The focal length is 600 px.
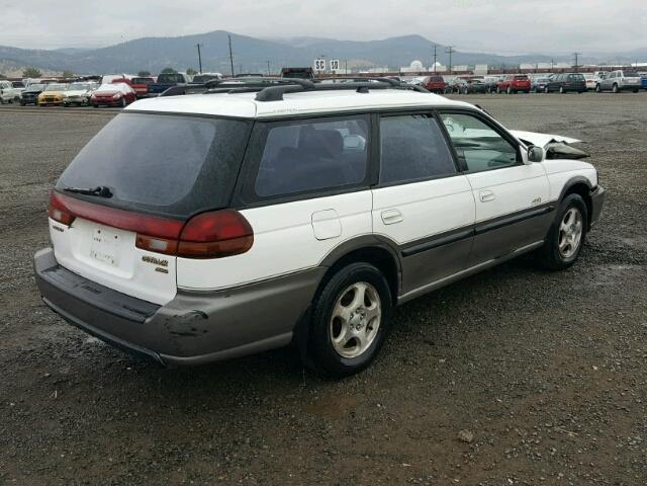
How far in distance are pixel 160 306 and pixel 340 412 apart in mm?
1159

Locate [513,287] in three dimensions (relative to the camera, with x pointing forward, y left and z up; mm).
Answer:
(5219, -1637, -380)

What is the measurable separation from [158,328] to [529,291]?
3335 mm

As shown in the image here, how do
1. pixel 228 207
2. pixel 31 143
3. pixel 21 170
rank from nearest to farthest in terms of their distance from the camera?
pixel 228 207 < pixel 21 170 < pixel 31 143

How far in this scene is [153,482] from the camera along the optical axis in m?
2.82

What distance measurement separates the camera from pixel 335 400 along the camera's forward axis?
3500 mm

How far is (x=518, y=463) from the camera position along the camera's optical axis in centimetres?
291

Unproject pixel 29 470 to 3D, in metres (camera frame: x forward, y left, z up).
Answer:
(2.92, 1.42, -1.10)

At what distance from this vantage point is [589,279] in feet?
17.5

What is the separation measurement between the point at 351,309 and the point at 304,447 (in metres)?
0.90

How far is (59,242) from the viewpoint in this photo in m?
3.72

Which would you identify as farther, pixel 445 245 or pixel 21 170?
pixel 21 170

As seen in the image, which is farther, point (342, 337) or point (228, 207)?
point (342, 337)

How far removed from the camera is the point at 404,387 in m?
3.62

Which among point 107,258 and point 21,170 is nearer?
point 107,258

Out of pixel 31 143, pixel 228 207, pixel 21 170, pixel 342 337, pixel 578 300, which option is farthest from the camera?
pixel 31 143

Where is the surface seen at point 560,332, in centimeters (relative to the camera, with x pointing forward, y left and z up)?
(429, -168, -64)

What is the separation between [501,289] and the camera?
5.18 meters

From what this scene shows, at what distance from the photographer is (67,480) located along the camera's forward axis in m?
2.84

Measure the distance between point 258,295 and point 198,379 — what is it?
3.29 feet

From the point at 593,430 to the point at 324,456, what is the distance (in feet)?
4.64

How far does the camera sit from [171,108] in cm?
350

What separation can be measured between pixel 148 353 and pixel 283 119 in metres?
1.43
